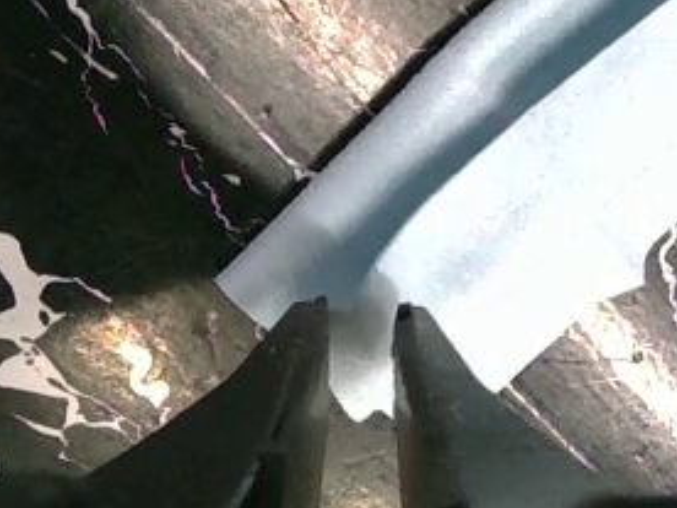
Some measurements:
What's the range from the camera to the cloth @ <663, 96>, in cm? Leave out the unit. 16.8
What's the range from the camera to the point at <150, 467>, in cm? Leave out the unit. 8.4
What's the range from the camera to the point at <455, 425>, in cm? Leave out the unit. 9.5
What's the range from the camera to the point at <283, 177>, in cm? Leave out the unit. 15.7
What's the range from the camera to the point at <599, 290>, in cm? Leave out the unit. 18.2
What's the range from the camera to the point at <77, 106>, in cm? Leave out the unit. 14.2
